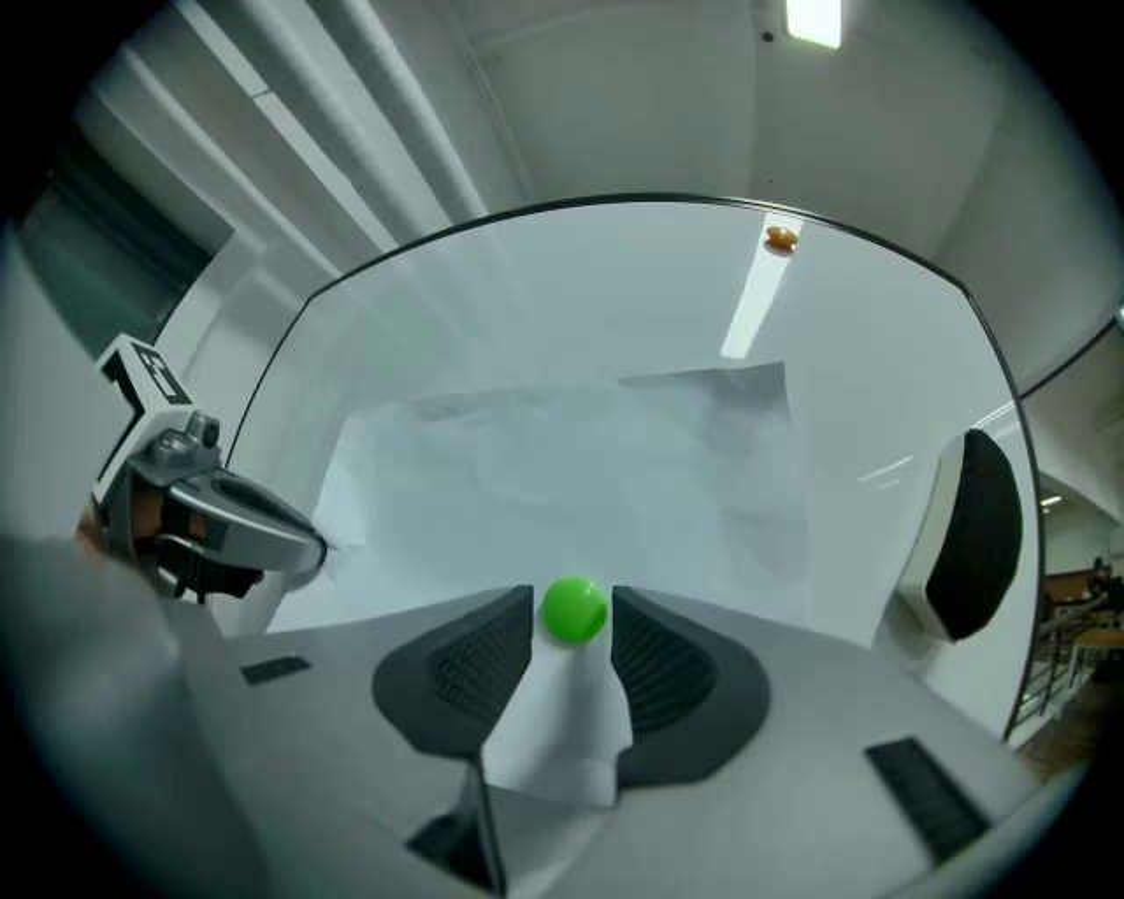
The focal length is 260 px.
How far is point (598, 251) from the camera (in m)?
0.199
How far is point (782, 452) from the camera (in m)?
0.114
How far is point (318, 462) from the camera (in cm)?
20.1
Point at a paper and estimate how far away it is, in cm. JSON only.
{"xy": [661, 481], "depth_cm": 12.6}
